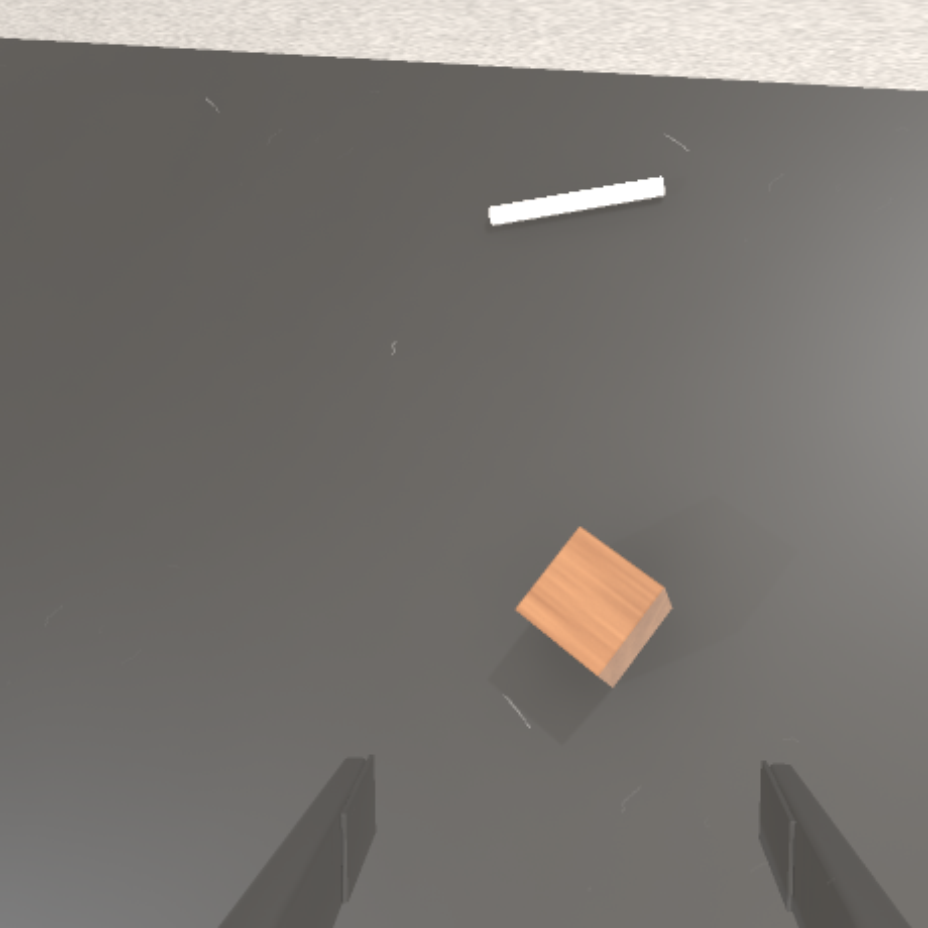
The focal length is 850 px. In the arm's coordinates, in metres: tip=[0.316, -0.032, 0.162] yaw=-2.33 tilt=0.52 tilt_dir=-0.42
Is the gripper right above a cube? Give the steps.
Cube: pixel (596, 606)
Going straight down, the gripper lands at: (631, 792)
Offset right in the image ≈ -0.006 m
Offset up in the image ≈ 0.048 m
Image right, in the arm's axes = (cos(yaw), sin(yaw)) = (cos(-2.33), sin(-2.33)) = (-0.688, -0.725)
Image up, in the arm's axes = (-sin(yaw), cos(yaw)) = (0.725, -0.688)
Move = offset right * image right + offset up * image up = -0.006 * (-0.688, -0.725) + 0.048 * (0.725, -0.688) = (0.039, -0.029) m
Goal = tip + move = (0.316, -0.032) + (0.039, -0.029) = (0.355, -0.061) m
Distance to move = sqrt(0.039^2 + (-0.029)^2) = 0.049 m
Lined up (within 0.02 m)? 0.049 >= 0.02, so no
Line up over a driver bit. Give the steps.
Driver bit: pixel (577, 200)
Going straight down, the gripper lands at: (631, 792)
Offset right in the image ≈ -0.016 m
Offset up in the image ≈ 0.204 m
Image right, in the arm's axes = (cos(yaw), sin(yaw)) = (cos(-2.33), sin(-2.33)) = (-0.688, -0.725)
Image up, in the arm's axes = (-sin(yaw), cos(yaw)) = (0.725, -0.688)
Move = offset right * image right + offset up * image up = -0.016 * (-0.688, -0.725) + 0.204 * (0.725, -0.688) = (0.159, -0.129) m
Goal = tip + move = (0.316, -0.032) + (0.159, -0.129) = (0.475, -0.161) m
Distance to move = sqrt(0.159^2 + (-0.129)^2) = 0.205 m
Lined up before moving (within 0.02 m)? 0.205 >= 0.02, so no
